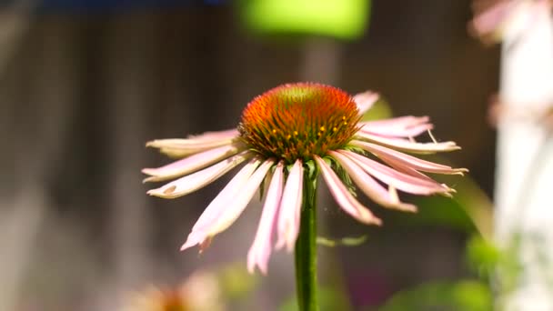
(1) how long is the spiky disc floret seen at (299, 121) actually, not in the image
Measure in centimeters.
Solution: 3 centimeters
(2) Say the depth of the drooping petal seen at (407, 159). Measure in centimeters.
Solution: 23 centimeters
